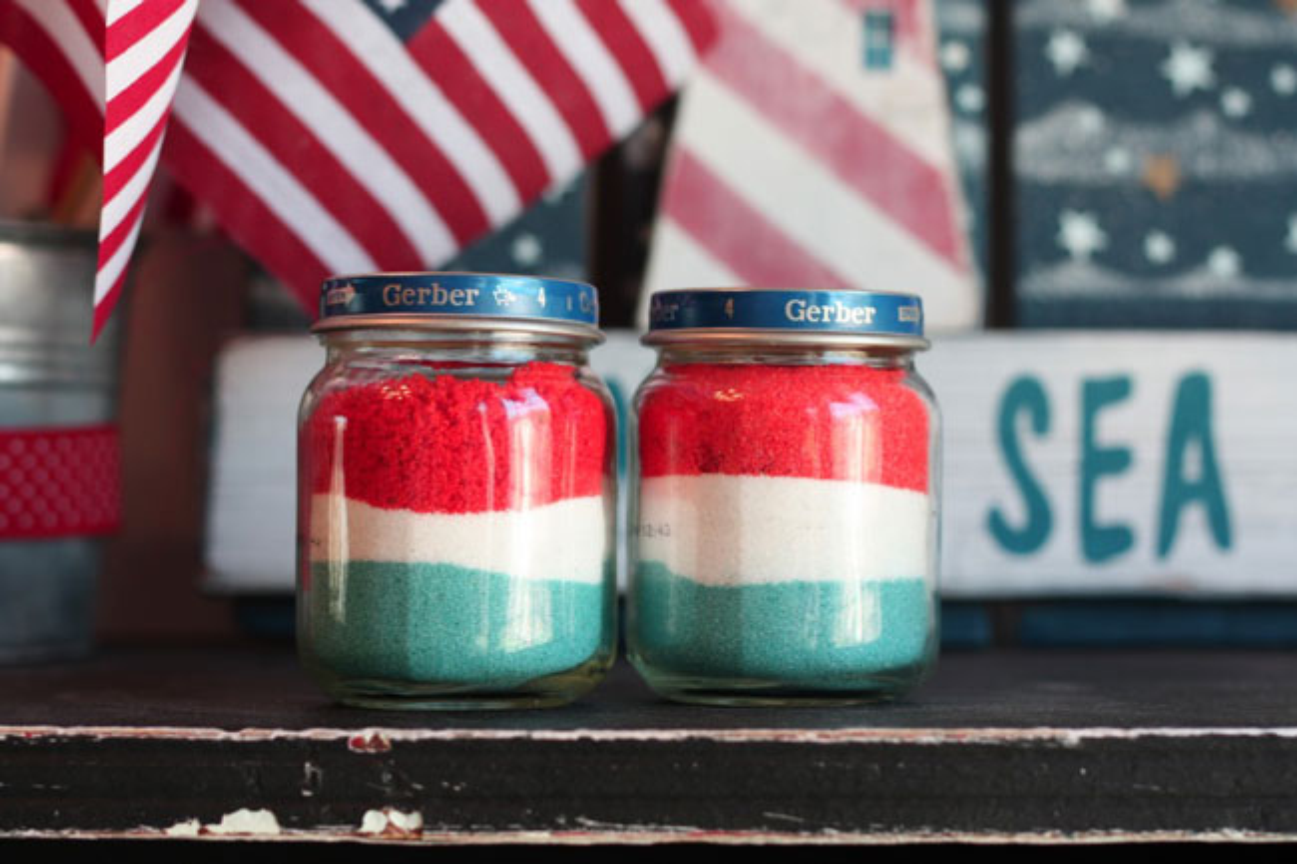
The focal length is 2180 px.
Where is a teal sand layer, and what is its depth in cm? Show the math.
Position in the image: (451, 625)
Endpoints: (300, 617), (611, 629)
Apparent size = sqrt((611 - 300)**2 + (629 - 617)**2) = 311 px
Physical size ~ 5.6 cm
Distance from the camera = focal length * physical size / apparent size = 2180 * 5.6 / 311 = 39.3 cm
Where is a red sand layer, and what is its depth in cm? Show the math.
Position in the image: (459, 439)
Endpoints: (304, 443), (607, 435)
Apparent size = sqrt((607 - 304)**2 + (443 - 435)**2) = 303 px
Physical size ~ 5.4 cm
Distance from the camera = focal length * physical size / apparent size = 2180 * 5.4 / 303 = 38.9 cm
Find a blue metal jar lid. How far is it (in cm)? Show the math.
Position in the image: (459, 302)
Endpoints: (320, 300), (597, 306)
Apparent size = sqrt((597 - 320)**2 + (306 - 300)**2) = 277 px
Physical size ~ 5.0 cm
Distance from the camera = focal length * physical size / apparent size = 2180 * 5.0 / 277 = 39.4 cm
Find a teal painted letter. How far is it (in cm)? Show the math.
Position in the image: (1102, 467)
Endpoints: (1102, 380), (1102, 559)
Apparent size = 559 - 380 = 179 px
Physical size ~ 4.3 cm
Distance from the camera = focal length * physical size / apparent size = 2180 * 4.3 / 179 = 52.4 cm
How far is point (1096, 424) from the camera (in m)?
0.52
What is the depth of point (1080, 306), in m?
0.53
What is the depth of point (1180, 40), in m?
0.54
